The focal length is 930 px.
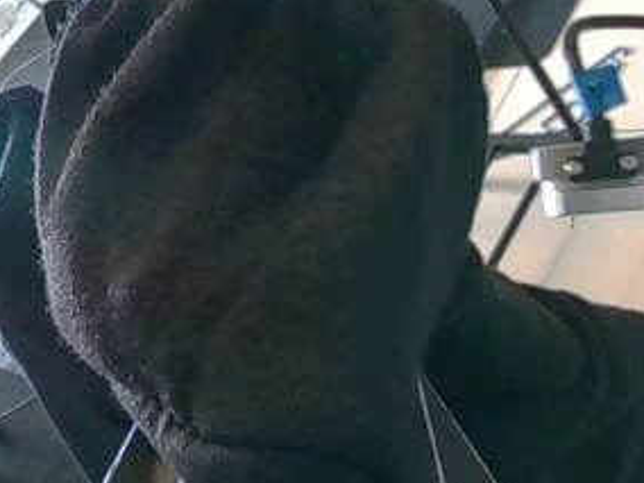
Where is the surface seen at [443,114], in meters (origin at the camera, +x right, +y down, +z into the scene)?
(0.010, -0.011, 0.080)

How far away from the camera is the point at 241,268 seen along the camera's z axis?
68 millimetres

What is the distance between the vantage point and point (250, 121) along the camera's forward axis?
0.243 ft

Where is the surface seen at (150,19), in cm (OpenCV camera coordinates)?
(-1.6, -2.1, 8.6)

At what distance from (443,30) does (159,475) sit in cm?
4.6

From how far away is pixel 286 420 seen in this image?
63 millimetres

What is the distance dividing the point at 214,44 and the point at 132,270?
0.80 inches

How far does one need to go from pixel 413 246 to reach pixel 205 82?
2.1 centimetres

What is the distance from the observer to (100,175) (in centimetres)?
7.6

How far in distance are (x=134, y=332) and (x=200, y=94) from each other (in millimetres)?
20

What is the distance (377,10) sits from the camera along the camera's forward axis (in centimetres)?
8.3

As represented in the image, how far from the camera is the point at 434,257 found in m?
0.08

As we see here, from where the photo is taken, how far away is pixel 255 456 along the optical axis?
0.06 m

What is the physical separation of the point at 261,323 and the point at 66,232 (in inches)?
0.99

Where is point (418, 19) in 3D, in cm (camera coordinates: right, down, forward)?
(0.8, -2.0, 8.4)

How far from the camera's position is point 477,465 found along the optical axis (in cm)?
7.3

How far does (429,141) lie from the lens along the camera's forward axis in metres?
0.08
